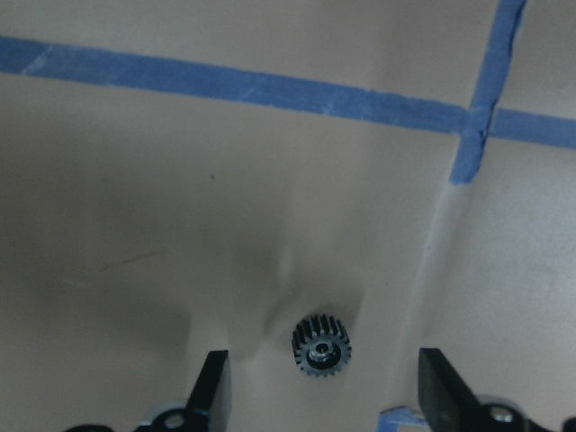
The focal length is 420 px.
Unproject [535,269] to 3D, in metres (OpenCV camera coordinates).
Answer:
(0.097, 0.021, 0.165)

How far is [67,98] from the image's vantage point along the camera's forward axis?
126 millimetres

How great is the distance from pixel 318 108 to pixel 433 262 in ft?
0.241

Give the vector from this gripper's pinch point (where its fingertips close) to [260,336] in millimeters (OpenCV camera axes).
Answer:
(-24, -12, 2)

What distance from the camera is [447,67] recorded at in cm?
13.5

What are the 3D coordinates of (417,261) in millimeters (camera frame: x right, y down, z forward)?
(48, 17, 158)

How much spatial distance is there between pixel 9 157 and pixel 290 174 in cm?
8.8

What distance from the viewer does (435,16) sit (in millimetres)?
129

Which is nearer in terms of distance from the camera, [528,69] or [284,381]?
[528,69]

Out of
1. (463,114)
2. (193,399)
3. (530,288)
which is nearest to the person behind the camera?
(193,399)

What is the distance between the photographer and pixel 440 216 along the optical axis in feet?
0.501

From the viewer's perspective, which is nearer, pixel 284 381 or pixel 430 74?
pixel 430 74

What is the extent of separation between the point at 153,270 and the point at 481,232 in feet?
0.397

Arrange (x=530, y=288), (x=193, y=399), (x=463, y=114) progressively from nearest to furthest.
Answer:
(x=193, y=399)
(x=463, y=114)
(x=530, y=288)

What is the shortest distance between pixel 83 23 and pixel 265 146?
0.063m

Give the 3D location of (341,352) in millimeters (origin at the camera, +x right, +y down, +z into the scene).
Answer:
(20, 52, 160)

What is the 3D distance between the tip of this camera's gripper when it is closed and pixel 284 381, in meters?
0.020

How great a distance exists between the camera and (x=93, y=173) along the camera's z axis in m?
0.134

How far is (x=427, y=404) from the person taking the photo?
0.463 ft

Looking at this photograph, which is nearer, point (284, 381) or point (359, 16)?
point (359, 16)

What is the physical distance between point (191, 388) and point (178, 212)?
0.074 m

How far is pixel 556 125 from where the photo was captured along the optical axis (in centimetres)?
14.6

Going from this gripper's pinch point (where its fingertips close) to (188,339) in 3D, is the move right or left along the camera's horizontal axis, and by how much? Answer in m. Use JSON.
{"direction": "left", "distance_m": 0.051}

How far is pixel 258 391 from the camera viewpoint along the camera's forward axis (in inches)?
6.73

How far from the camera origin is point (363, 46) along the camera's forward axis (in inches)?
5.11

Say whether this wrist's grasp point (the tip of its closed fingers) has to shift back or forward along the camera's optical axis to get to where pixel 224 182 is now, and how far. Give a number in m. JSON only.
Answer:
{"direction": "back", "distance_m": 0.021}

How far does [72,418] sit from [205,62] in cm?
14.7
